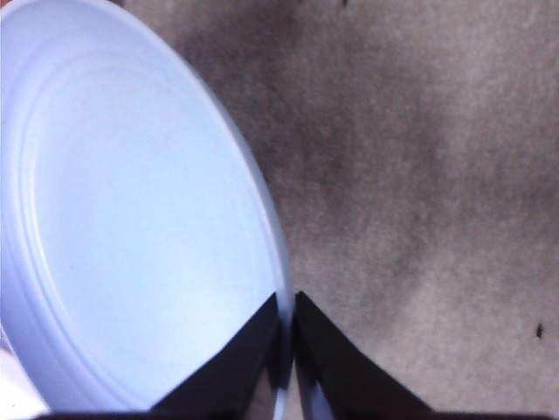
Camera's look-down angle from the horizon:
63 deg
